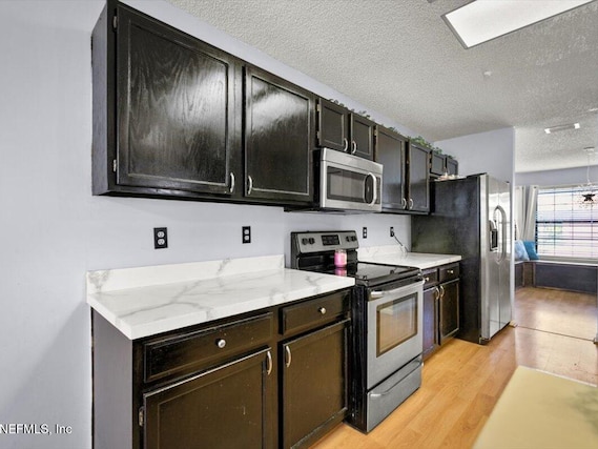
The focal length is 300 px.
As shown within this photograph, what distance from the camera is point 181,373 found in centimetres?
109

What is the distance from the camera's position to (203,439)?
1145 millimetres

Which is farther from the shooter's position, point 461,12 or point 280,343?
point 461,12

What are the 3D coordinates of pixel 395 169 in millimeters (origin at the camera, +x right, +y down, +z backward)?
(912, -517, -2890)

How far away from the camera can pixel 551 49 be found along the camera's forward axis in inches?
85.7

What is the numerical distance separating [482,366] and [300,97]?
2.73 meters

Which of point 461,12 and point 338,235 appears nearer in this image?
point 461,12

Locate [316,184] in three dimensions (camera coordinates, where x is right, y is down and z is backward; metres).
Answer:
(0.12, -0.27, -2.05)

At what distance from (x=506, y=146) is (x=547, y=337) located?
2.28m

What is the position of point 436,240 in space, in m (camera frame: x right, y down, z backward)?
(1.58, 0.18, -3.52)

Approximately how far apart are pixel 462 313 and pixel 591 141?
11.5ft

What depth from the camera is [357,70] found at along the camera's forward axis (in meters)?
2.48

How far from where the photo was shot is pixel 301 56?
2267mm

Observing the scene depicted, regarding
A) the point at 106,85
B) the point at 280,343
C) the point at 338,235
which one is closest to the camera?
the point at 106,85

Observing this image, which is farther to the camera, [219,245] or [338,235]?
[338,235]

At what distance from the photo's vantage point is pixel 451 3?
5.66 ft

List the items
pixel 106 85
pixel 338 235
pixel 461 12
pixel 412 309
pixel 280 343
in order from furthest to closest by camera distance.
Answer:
pixel 338 235
pixel 412 309
pixel 461 12
pixel 280 343
pixel 106 85

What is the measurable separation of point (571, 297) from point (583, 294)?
16.0 inches

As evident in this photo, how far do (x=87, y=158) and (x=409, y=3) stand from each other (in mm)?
1903

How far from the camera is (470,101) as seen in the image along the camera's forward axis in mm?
3058

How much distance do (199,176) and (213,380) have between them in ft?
2.94

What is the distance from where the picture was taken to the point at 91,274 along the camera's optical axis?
139 centimetres

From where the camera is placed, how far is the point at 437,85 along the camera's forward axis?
107 inches
